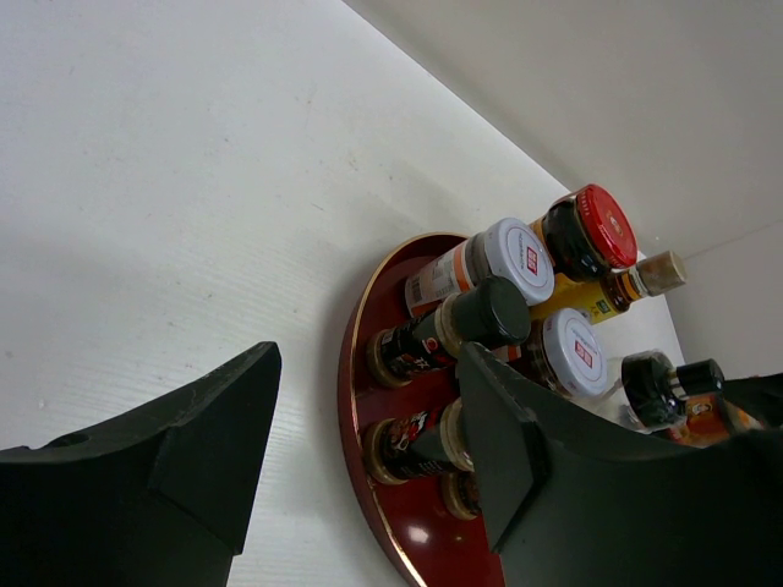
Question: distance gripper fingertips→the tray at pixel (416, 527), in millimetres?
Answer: roughly 194 millimeters

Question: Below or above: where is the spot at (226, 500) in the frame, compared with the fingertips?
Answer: below

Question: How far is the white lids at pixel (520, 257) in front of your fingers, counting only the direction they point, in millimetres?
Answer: roughly 136 millimeters

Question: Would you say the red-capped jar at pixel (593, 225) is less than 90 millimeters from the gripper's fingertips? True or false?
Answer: false

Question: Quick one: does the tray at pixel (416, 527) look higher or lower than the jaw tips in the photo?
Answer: lower

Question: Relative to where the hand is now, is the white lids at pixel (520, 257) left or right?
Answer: right

